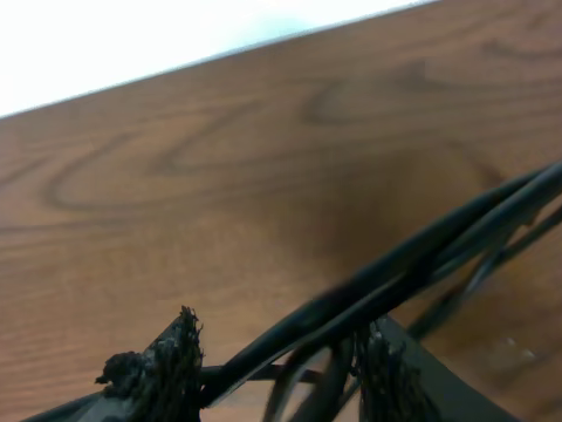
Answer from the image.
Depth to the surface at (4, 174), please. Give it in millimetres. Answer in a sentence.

The surface at (4, 174) lies at roughly 347 mm from the camera.

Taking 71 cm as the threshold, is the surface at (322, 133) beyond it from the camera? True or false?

false

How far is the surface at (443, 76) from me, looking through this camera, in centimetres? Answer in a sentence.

Looking through the camera, the surface at (443, 76) is about 32.7 cm away.

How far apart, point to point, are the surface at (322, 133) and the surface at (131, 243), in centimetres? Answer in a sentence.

Measured point to point, the surface at (322, 133) and the surface at (131, 243) are 18.1 cm apart.

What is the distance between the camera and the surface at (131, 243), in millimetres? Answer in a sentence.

In camera coordinates, the surface at (131, 243) has a depth of 303 mm.

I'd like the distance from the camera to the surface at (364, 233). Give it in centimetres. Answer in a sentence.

Looking through the camera, the surface at (364, 233) is about 28.3 cm away.

